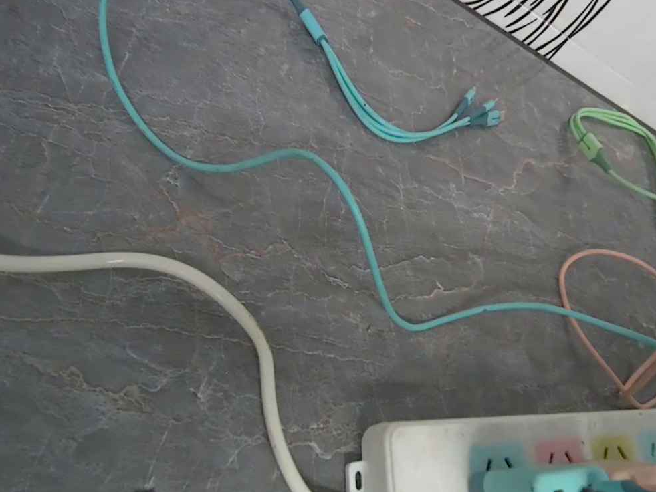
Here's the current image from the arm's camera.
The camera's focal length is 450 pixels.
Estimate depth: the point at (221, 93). About 27 cm
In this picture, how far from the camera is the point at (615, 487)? About 17 cm
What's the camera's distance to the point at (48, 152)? About 22 cm
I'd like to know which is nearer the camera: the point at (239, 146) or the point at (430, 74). The point at (239, 146)
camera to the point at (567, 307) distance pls About 31 cm
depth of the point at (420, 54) About 35 cm
